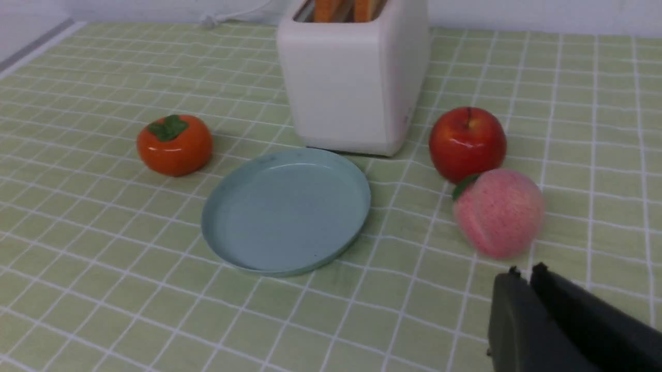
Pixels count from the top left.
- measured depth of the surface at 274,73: 76 centimetres
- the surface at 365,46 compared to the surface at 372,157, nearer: the surface at 365,46
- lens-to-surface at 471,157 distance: 47 centimetres
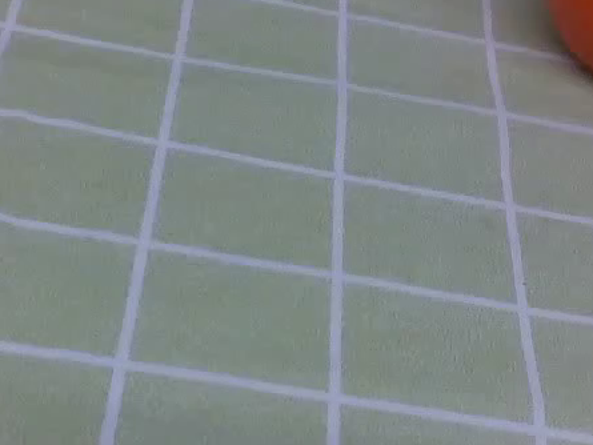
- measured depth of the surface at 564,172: 34 centimetres
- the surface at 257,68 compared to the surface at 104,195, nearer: the surface at 104,195
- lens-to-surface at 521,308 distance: 29 centimetres
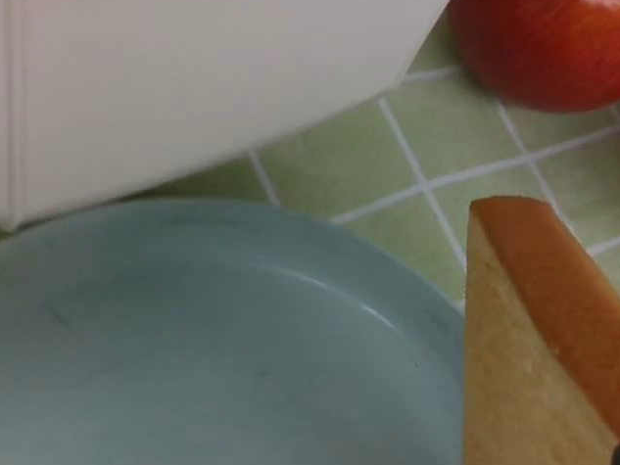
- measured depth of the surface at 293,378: 24 centimetres
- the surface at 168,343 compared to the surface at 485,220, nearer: the surface at 485,220
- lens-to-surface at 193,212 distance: 24 centimetres
